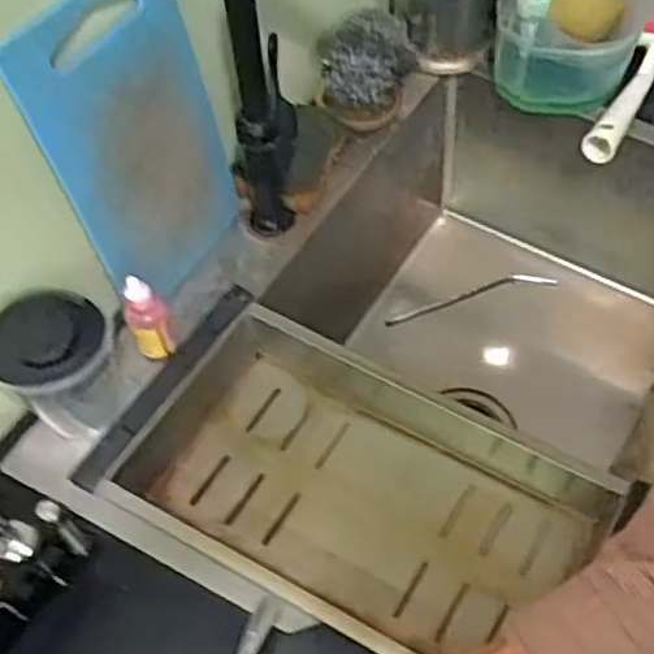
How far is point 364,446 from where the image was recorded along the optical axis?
66.2 centimetres

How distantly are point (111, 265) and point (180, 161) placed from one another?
0.318 feet

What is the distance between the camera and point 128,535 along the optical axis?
1.917ft

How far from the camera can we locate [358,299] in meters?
0.95

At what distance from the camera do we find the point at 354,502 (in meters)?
0.64

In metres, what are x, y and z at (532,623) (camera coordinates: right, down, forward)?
(0.102, 0.148, 0.387)

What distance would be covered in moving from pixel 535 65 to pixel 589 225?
0.21 meters

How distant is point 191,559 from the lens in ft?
1.87

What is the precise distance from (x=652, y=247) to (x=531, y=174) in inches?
6.32

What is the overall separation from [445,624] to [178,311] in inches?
12.78

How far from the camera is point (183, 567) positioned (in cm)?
56.9

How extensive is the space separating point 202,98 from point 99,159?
0.364ft

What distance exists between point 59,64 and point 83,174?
71 mm

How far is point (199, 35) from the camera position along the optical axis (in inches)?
24.95

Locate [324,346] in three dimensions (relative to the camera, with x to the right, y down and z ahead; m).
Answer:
(-0.001, 0.017, 0.663)

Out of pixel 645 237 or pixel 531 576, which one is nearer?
pixel 531 576

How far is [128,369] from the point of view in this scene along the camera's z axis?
0.66 meters

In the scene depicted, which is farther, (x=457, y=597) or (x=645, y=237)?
(x=645, y=237)

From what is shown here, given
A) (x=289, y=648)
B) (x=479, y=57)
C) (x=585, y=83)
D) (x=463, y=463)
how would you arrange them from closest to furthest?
1. (x=289, y=648)
2. (x=463, y=463)
3. (x=585, y=83)
4. (x=479, y=57)

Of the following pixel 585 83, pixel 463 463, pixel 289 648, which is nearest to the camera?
pixel 289 648

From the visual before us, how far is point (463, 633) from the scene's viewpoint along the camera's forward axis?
1.866ft

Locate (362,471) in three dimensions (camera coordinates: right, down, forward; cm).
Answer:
(2.9, 11.7, 65.4)

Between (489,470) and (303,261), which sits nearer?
(489,470)
